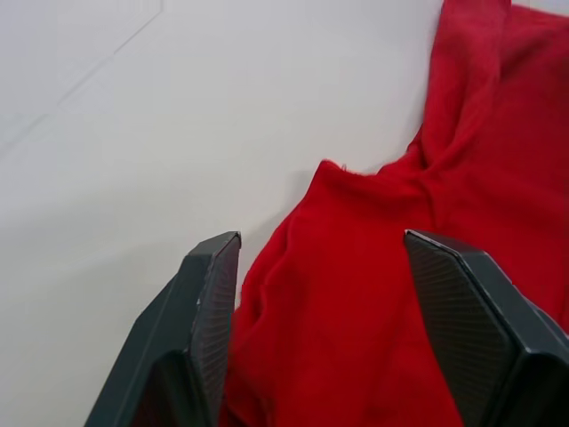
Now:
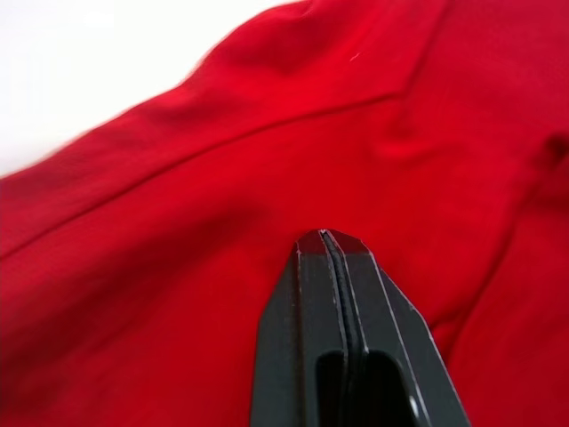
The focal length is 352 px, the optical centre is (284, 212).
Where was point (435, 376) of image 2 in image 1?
on the gripper
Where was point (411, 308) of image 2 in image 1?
on the gripper
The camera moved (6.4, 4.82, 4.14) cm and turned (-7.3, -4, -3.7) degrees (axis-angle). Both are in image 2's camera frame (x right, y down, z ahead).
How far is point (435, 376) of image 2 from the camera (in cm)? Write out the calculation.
Match in image 1: it moves with the camera, so can't triangulate
Depth by eye: about 5.4 cm
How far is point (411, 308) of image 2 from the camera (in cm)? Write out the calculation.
Match in image 1: it moves with the camera, so can't triangulate
Depth by eye: about 6.4 cm
